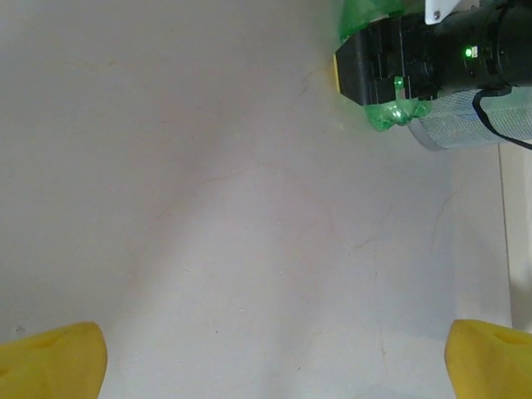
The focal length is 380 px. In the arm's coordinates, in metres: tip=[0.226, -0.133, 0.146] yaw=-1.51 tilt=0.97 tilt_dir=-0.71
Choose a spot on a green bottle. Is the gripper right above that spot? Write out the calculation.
Green bottle: pixel (368, 3)
Where the gripper would land: (83, 307)
Error right in the picture: about 0.207 m
Error up in the picture: about 0.252 m
Picture right, in the arm's axes = (cos(yaw), sin(yaw)) = (cos(-1.51), sin(-1.51)) = (0.061, -0.998)
Picture up, in the arm's axes = (-sin(yaw), cos(yaw)) = (0.998, 0.061)
Move = error right * picture right + error up * picture up = 0.207 * (0.061, -0.998) + 0.252 * (0.998, 0.061) = (0.264, -0.191) m
Goal = tip + move = (0.226, -0.133) + (0.264, -0.191) = (0.490, -0.324) m
Length of the move = sqrt(0.264^2 + (-0.191)^2) = 0.326 m
Lined up (within 0.02 m)? 0.326 >= 0.02, so no
